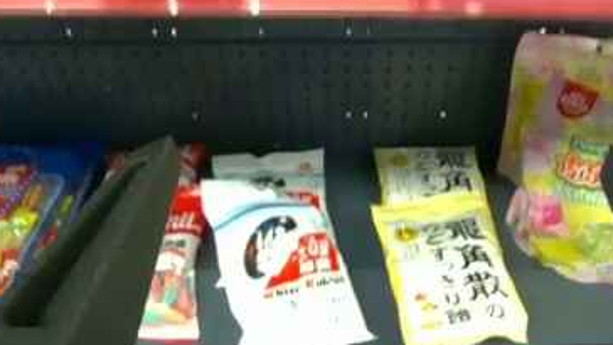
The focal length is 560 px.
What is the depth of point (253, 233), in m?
0.538
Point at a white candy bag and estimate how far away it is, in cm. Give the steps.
Location: (283, 278)
Endpoints: (221, 278), (336, 248)
Apparent size = √((336 - 221)² + (278 - 248)²) = 119 px
True size ≈ 11.3 cm
Depth = focal length · true size / apparent size = 560 · 11.3 / 119 = 53.2 cm
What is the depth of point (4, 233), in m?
0.566
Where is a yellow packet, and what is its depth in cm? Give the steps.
Location: (452, 286)
Endpoints: (393, 287), (503, 261)
Apparent size = √((503 - 393)² + (287 - 261)²) = 113 px
True size ≈ 11.6 cm
Depth = focal length · true size / apparent size = 560 · 11.6 / 113 = 57.5 cm
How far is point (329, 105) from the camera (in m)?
0.644
